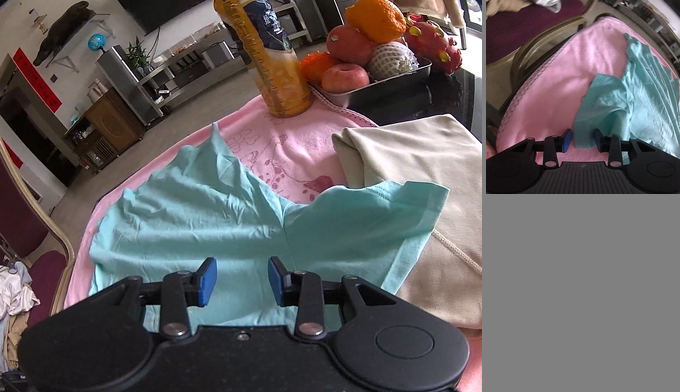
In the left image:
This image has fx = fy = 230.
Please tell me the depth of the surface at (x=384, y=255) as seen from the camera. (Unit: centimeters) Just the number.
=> 14.7
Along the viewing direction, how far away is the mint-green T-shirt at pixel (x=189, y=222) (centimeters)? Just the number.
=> 32.4
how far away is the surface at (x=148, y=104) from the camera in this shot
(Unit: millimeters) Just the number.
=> 2049
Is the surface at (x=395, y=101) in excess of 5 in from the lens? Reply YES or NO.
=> YES.
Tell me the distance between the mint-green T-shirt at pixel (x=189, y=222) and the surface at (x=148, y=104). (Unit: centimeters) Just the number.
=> 214.6
